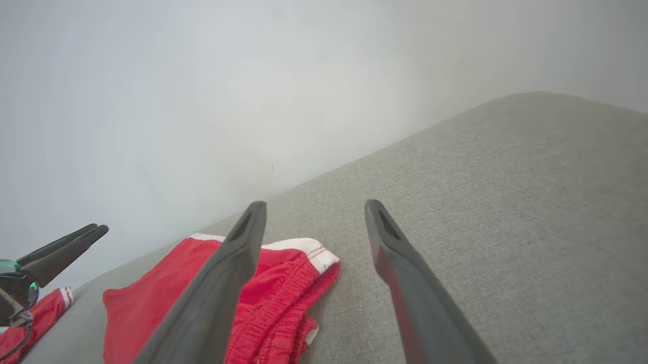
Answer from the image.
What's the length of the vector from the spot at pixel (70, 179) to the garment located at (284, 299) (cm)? about 71.6 cm
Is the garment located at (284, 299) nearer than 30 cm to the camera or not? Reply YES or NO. YES
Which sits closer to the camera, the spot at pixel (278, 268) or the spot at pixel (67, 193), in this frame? the spot at pixel (278, 268)
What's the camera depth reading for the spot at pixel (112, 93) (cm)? about 47.4 cm
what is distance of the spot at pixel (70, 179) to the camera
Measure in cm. about 57.0 cm
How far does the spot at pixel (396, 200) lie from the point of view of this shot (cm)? about 26.2 cm
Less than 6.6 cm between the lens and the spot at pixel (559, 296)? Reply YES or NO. NO
